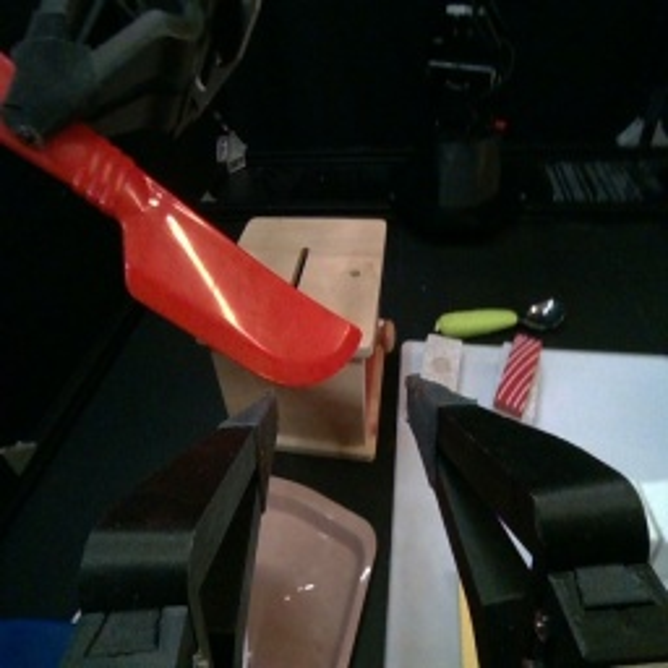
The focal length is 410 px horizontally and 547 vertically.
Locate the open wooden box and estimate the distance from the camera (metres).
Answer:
(340, 275), 0.361 metres

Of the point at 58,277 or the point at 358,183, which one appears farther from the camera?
the point at 358,183

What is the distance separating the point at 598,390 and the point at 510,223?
24.8 centimetres

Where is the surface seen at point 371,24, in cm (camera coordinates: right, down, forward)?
(6.0, -37.7, 65.5)

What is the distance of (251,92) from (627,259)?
2.032 feet

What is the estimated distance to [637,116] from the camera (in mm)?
676

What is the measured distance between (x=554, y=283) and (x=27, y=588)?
1.916 feet

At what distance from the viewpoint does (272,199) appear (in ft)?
2.266

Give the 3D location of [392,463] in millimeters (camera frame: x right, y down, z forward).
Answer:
(52, 86, 369)

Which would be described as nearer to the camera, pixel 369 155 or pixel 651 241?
pixel 651 241

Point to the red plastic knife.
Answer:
(194,249)

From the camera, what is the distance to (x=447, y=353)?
0.411 m

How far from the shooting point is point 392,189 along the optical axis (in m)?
0.637

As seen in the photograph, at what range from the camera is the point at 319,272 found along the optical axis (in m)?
0.366

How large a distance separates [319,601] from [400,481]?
10.1 cm

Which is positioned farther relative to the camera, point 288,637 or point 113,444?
point 113,444

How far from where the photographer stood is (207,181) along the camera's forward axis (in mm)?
718

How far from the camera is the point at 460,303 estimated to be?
49.1cm

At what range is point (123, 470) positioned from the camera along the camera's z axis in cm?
39.3
